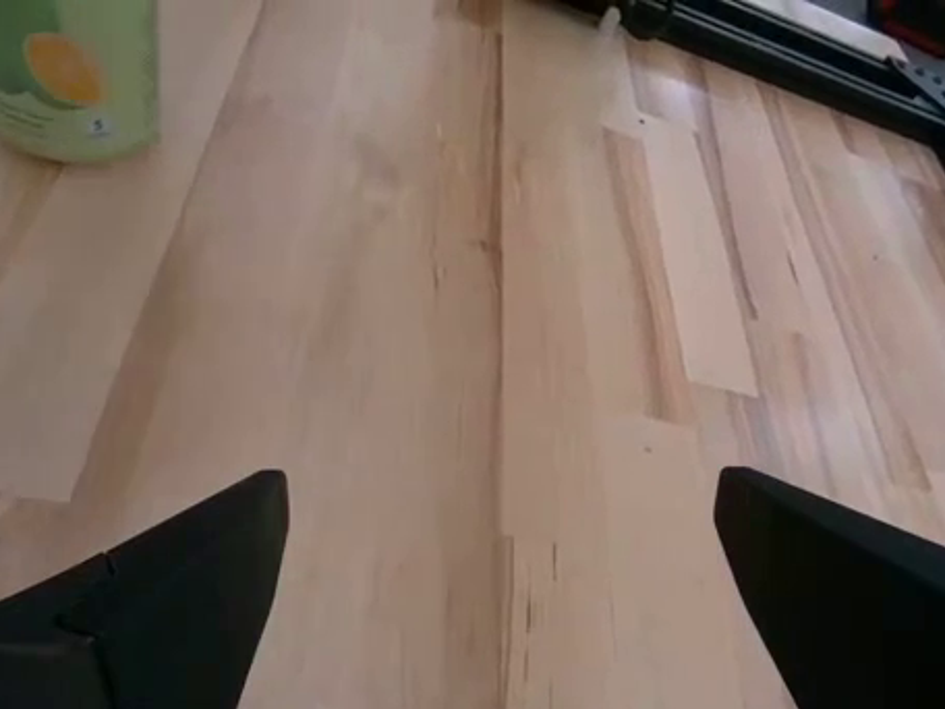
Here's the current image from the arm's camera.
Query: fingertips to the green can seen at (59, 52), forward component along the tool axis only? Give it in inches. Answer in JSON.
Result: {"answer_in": 6.1}
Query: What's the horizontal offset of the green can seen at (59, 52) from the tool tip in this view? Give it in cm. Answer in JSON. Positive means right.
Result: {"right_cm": -14.3}
